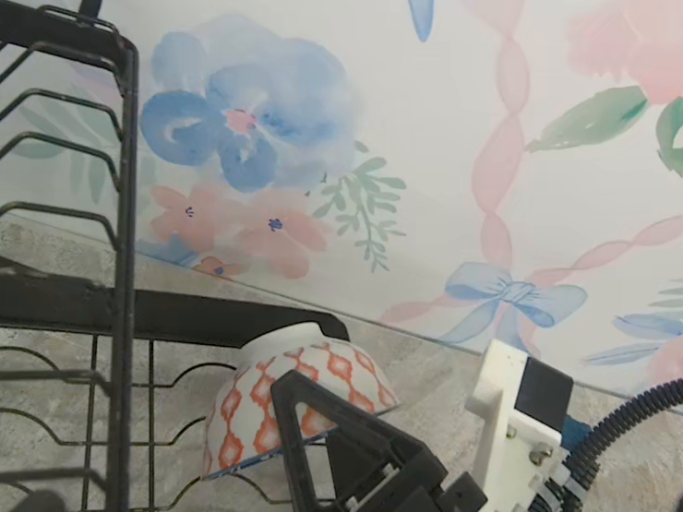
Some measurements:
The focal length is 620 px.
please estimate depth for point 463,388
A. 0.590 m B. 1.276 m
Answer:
A
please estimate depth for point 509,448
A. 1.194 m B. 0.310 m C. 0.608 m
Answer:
B
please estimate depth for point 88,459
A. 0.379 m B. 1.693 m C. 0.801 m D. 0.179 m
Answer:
A
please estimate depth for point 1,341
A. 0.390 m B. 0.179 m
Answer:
A
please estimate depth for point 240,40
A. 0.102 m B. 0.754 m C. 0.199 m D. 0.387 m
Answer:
D
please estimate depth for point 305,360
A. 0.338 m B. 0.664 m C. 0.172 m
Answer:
A
